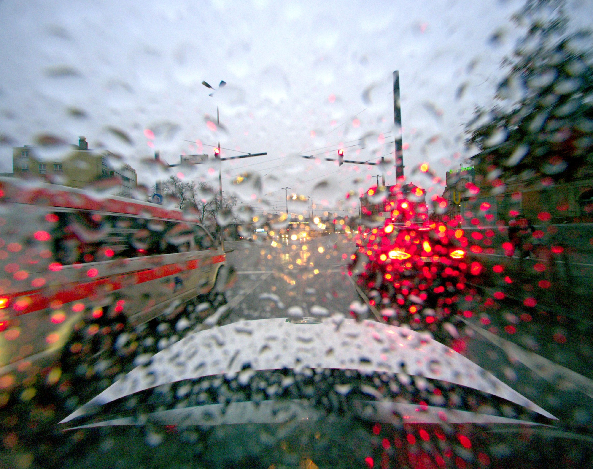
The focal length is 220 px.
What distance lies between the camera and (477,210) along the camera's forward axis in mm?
22916

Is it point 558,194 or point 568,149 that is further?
point 558,194

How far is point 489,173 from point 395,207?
8.00 meters

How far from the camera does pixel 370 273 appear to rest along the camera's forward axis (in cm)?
515

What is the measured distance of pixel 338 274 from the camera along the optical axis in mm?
8215

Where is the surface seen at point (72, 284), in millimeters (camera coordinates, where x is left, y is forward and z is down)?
(2357, 2291, 521)

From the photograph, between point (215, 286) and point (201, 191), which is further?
point (201, 191)

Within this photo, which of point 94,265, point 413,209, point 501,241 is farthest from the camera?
point 501,241

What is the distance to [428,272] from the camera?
193 inches

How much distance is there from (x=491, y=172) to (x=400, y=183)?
795 centimetres

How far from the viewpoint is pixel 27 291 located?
1.94 meters

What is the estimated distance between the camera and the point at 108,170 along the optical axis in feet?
8.56

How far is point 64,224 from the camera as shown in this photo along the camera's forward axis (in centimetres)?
236

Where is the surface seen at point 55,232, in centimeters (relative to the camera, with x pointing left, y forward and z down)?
(253, 229, -1)

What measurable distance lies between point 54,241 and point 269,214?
192 feet

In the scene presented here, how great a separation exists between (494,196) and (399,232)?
23.4m

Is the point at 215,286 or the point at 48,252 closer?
the point at 48,252

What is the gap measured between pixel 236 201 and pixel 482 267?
11967 mm

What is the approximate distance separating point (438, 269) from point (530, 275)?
320 cm

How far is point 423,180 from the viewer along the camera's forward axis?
40.5 ft

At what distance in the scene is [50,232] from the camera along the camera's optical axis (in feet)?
7.37

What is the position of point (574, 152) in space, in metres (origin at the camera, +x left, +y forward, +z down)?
(-5.53, 4.48, -1.60)

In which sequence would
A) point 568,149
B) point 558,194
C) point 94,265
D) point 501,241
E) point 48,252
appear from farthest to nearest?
point 558,194
point 501,241
point 568,149
point 94,265
point 48,252
